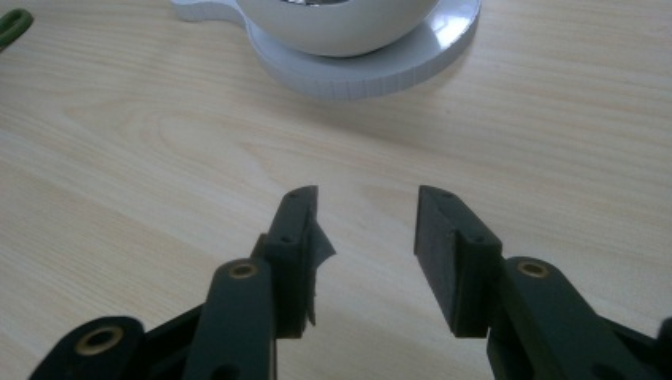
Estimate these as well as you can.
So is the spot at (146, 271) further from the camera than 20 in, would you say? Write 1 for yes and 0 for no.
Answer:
0
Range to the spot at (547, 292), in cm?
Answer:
6.3 cm
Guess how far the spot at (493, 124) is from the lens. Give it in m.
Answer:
0.194 m
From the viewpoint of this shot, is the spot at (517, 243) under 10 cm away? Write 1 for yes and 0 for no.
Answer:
0
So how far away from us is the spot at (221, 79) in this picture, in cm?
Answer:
24.8 cm
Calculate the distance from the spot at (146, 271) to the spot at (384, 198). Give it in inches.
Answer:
5.3 in
